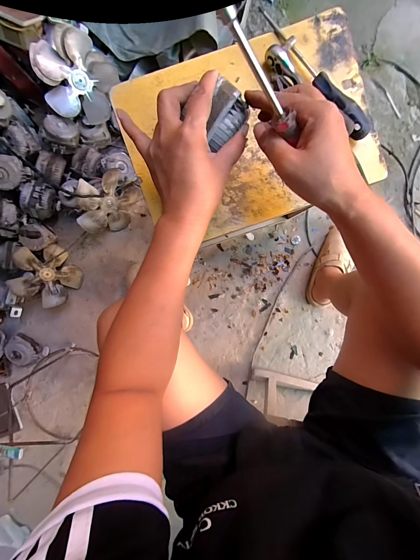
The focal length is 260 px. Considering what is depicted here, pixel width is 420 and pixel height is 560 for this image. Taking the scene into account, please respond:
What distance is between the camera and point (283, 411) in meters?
0.783

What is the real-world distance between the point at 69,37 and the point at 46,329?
0.768 m

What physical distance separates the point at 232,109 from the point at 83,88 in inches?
23.63

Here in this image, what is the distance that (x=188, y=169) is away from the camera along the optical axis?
0.251 m

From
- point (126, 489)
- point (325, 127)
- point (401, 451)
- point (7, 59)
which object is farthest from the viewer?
point (7, 59)

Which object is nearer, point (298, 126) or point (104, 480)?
point (104, 480)

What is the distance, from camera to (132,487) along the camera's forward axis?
7.10 inches

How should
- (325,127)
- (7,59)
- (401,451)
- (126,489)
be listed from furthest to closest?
(7,59) > (401,451) > (325,127) > (126,489)

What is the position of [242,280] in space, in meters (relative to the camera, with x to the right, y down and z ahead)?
(0.098, 0.001, 0.795)

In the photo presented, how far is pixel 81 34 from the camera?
61.4 centimetres

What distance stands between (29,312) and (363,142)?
94.6 cm

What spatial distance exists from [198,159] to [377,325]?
323mm

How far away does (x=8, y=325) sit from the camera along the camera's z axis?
2.676 feet

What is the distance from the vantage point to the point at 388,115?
774 millimetres

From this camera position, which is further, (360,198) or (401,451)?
(401,451)

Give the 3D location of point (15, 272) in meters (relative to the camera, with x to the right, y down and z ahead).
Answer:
(-0.567, -0.023, 0.763)

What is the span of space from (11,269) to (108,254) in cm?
26.3

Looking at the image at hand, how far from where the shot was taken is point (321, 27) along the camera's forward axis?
351mm

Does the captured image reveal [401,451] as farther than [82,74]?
No

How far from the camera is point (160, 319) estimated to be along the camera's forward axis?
10.55 inches

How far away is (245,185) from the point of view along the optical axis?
36.6 cm

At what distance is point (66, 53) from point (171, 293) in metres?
0.700

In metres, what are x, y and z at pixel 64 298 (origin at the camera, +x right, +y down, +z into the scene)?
(-0.428, 0.054, 0.772)
